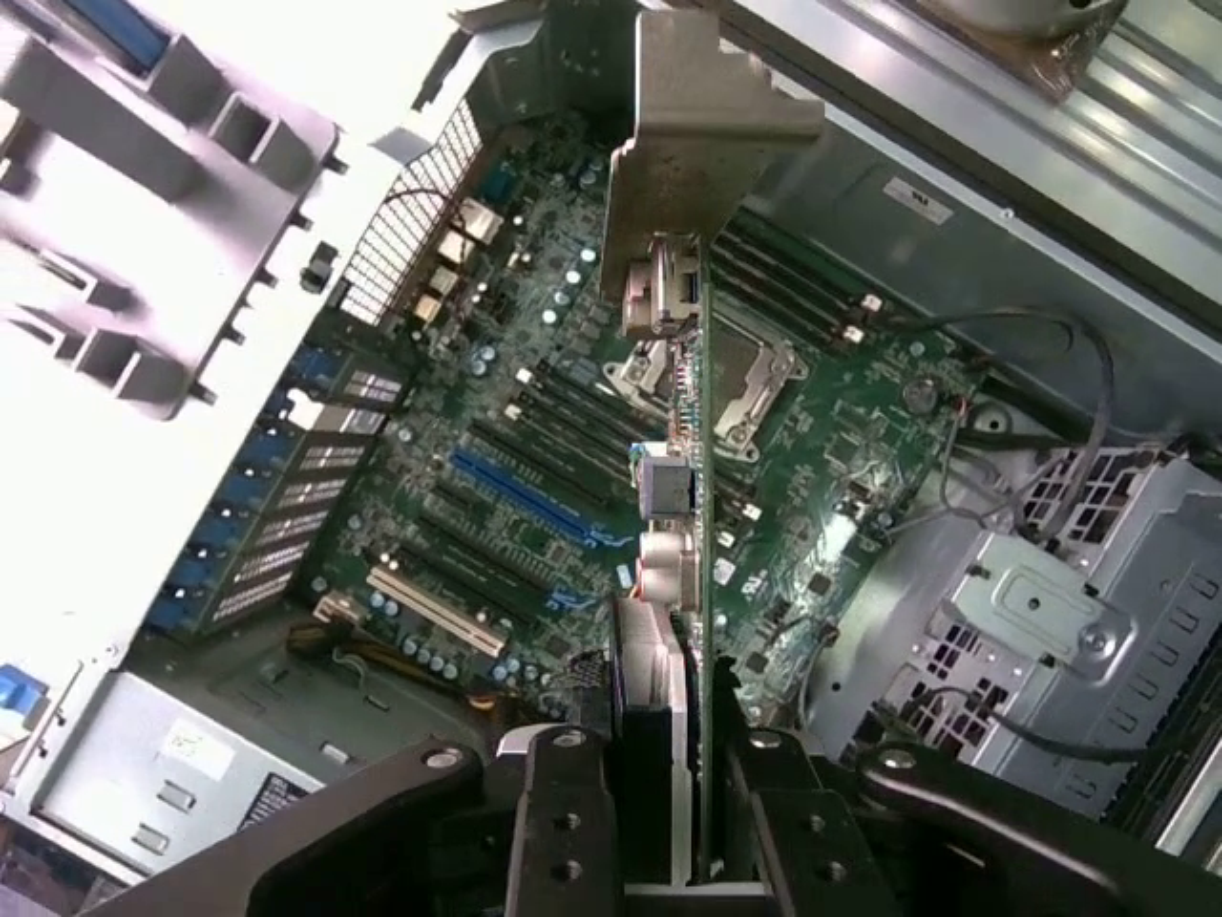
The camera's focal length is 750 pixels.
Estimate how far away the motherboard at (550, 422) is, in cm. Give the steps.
Physical span ≈ 30.5 cm
Opposite edges: (382, 326), (851, 594)
Span in the image = √((851 − 382)² + (594 − 326)²) = 540 px
Depth = focal length × physical span / span in the image = 750 × 30.5 / 540 = 42.4 cm
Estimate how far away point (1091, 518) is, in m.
0.383
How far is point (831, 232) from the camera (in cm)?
40.2
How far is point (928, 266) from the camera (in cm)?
37.5
